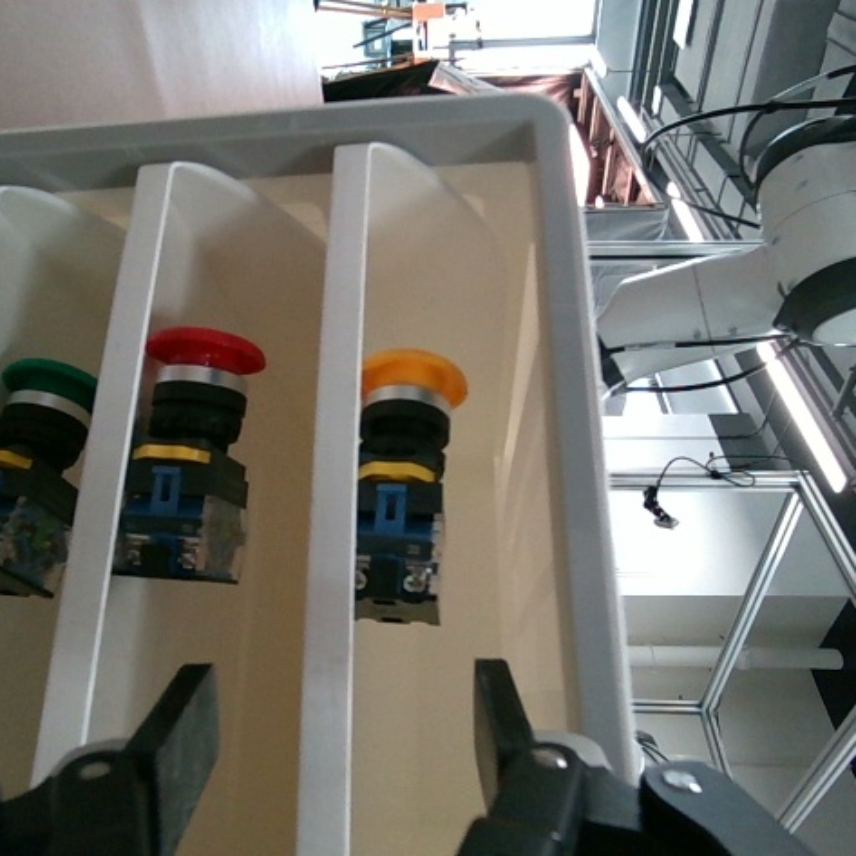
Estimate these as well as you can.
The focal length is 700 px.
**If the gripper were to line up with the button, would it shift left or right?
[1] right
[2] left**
1

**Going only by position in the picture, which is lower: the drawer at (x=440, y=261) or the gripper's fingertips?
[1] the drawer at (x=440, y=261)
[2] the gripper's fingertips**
2

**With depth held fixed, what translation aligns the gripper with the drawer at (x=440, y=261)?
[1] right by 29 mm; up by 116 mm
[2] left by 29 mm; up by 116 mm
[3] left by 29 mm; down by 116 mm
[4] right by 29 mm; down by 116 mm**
1

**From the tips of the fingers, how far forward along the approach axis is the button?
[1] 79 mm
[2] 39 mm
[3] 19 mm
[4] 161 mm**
2

